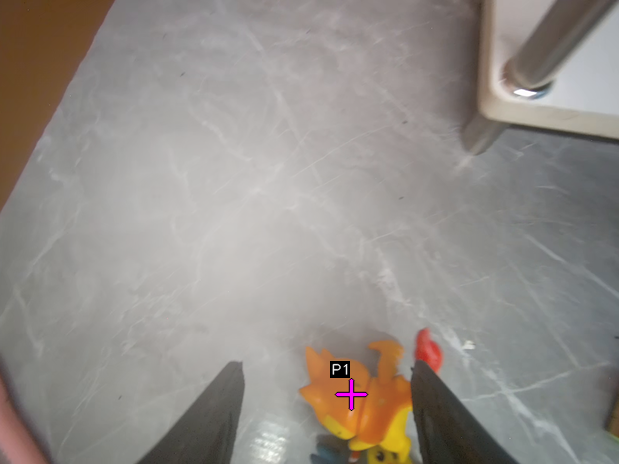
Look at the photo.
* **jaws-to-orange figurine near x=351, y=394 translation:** 1 cm to the right / 6 cm down / 3 cm forward
